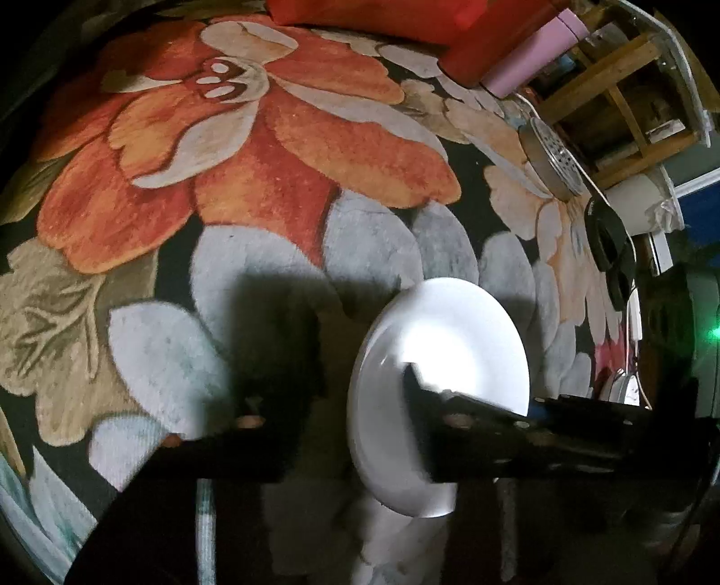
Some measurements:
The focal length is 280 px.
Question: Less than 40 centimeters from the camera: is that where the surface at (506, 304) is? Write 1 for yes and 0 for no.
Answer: 1

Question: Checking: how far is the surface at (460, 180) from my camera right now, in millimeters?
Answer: approximately 213 millimeters

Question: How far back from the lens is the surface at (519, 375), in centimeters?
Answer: approximately 13.4 centimeters

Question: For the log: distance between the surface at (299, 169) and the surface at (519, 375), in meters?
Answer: approximately 0.177 meters

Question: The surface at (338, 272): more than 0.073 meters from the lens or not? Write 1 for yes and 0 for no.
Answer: 1

